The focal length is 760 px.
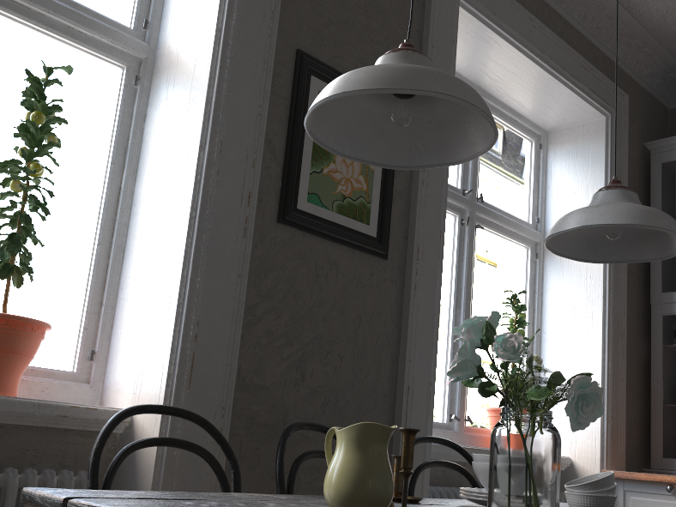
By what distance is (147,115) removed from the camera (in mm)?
2597

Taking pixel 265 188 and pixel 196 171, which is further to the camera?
pixel 265 188

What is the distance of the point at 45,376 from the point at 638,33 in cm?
366

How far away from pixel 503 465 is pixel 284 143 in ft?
4.78

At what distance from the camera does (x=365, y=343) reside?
2682mm

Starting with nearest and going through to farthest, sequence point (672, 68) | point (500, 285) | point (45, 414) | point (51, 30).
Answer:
point (45, 414), point (51, 30), point (672, 68), point (500, 285)

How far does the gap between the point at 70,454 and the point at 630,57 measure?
3.82 metres

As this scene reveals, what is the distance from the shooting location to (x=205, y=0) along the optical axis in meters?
2.49

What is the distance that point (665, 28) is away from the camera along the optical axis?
168 inches

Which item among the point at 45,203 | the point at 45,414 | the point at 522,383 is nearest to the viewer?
the point at 522,383

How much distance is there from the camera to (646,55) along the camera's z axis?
4.51 meters

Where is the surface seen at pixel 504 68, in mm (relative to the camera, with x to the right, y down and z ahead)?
(834, -924, 3806)

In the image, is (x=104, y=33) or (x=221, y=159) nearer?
(x=221, y=159)

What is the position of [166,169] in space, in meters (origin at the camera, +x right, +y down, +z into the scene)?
(-0.53, -0.26, 2.41)

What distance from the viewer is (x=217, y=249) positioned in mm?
2261

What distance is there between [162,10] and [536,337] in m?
2.59

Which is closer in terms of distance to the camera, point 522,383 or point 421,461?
point 522,383

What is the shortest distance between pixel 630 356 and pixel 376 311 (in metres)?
2.02

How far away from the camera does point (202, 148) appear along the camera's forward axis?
7.54 feet

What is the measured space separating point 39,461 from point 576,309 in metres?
2.89

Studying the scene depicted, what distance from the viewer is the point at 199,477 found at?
2.12 m

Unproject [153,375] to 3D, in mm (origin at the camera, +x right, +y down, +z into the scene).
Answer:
(-525, 348, 2175)

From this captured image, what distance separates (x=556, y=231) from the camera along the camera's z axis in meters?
2.03
